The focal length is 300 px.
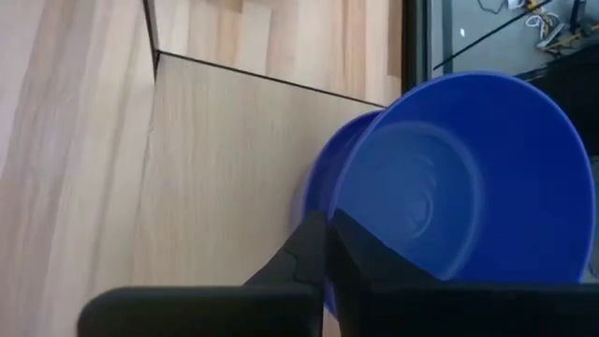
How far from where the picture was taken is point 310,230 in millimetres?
85

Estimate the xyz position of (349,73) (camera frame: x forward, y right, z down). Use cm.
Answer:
(26.2, 4.5, -8.4)

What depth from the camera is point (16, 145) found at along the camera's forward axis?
0.165 m

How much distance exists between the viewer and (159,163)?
152mm

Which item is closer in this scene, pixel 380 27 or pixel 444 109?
pixel 444 109

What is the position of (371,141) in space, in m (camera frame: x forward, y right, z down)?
(0.139, 0.034, -0.013)

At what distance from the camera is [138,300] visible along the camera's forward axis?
0.114ft

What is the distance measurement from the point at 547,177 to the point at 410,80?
16.4 cm

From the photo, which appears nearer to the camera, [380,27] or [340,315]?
[340,315]

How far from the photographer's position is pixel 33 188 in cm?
16.6

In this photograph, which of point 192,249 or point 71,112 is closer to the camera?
point 192,249

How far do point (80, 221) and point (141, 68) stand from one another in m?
0.100

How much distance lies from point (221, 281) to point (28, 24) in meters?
0.183

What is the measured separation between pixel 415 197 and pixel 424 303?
0.120 m

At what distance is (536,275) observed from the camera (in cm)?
13.9

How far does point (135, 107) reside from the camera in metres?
0.192

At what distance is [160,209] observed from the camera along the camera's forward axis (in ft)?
0.490

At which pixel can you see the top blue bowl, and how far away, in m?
(459, 178), 0.158 m
